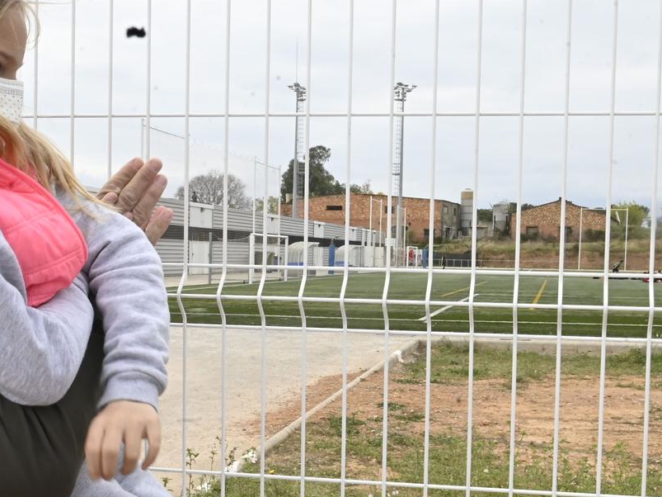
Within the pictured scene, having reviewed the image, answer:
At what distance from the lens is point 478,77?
7.65 feet

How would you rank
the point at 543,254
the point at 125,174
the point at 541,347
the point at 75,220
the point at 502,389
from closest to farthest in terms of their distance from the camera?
the point at 75,220, the point at 125,174, the point at 543,254, the point at 541,347, the point at 502,389

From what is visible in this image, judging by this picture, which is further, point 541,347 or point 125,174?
point 541,347

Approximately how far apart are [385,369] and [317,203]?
42 cm

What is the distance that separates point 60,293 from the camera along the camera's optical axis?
1444mm

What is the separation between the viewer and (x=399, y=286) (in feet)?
7.53

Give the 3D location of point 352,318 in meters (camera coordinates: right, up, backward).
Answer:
(0.05, -0.17, -2.59)

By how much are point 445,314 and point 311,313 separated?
326mm

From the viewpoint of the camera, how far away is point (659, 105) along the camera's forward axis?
2.25 metres

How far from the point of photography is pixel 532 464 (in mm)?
7361

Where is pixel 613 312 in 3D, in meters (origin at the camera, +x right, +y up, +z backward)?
(0.57, -0.13, -2.15)

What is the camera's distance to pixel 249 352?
661 cm

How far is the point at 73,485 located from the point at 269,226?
1.16 meters

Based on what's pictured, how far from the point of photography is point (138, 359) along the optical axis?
1.45m

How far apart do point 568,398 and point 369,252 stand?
352 inches

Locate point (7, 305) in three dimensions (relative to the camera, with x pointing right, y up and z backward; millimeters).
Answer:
(-391, -69, -1298)

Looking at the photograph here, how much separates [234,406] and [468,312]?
7.68m

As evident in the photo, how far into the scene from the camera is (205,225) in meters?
2.51

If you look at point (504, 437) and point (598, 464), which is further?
point (504, 437)

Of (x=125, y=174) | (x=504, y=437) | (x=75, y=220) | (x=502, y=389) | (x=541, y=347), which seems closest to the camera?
(x=75, y=220)

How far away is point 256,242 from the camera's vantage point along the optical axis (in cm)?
249

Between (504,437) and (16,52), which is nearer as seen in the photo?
(16,52)

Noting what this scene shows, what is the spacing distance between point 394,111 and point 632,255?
0.60 meters
